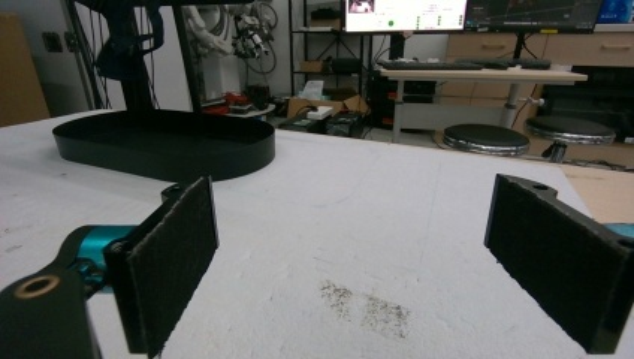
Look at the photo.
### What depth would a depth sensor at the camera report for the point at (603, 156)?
206.4 cm

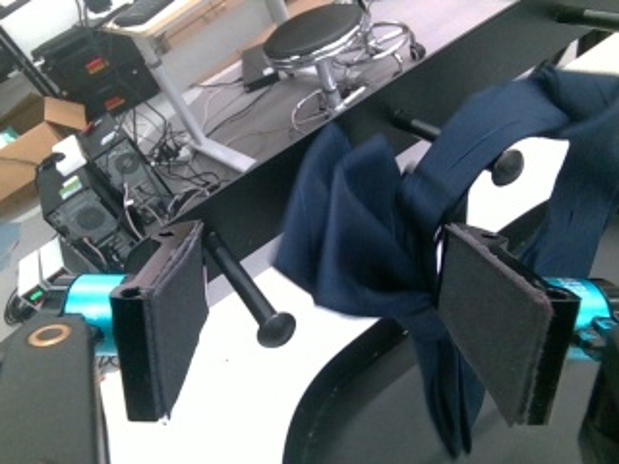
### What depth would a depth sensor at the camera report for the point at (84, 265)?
147.6 cm

